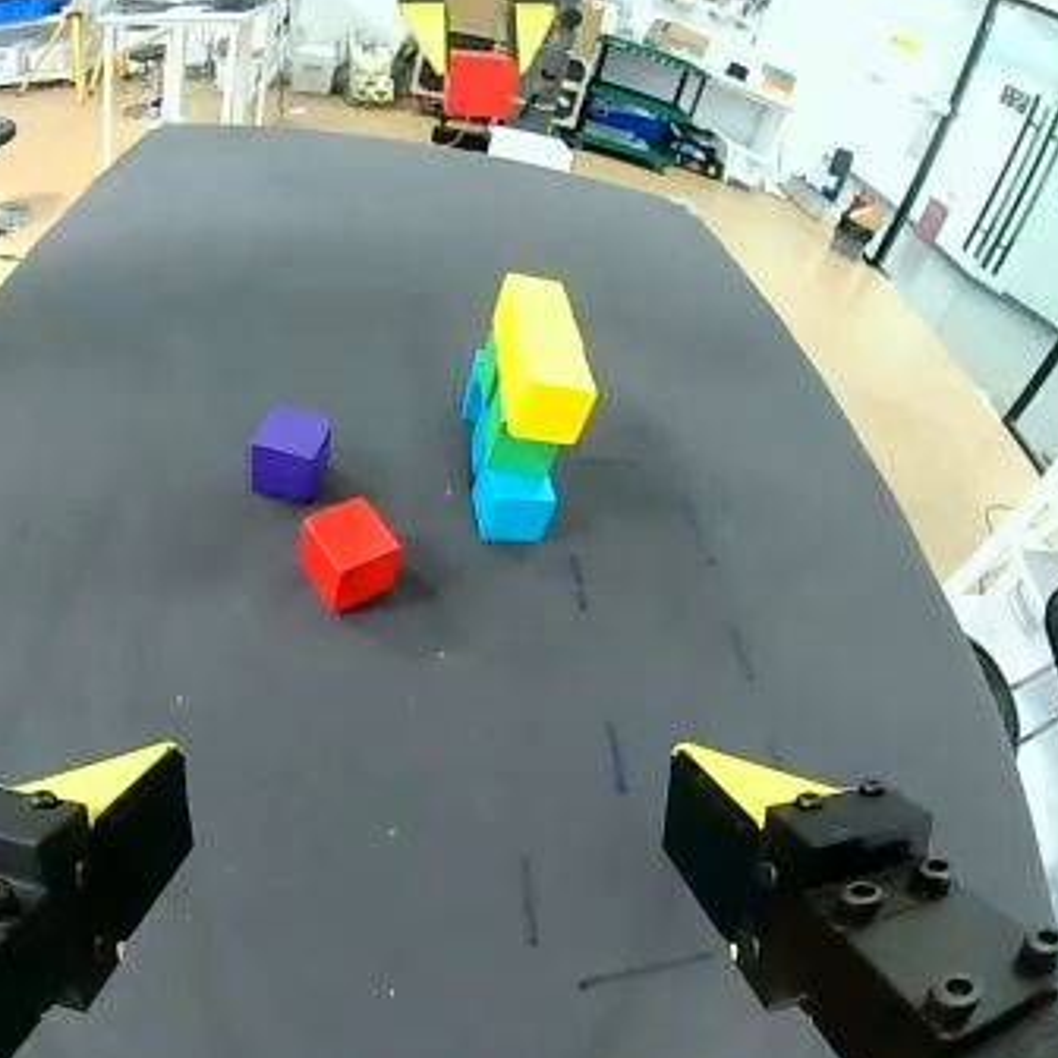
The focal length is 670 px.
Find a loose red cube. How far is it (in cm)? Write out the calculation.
Pixel: (347, 552)
Edge pixels: (322, 507), (377, 599)
Apparent size = √((377 - 322)² + (599 - 507)²) = 107 px
True size ≈ 4.4 cm
Depth = focal length · true size / apparent size = 670 · 4.4 / 107 = 27.6 cm
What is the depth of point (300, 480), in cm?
29.8
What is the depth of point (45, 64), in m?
3.040
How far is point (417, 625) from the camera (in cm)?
28.0
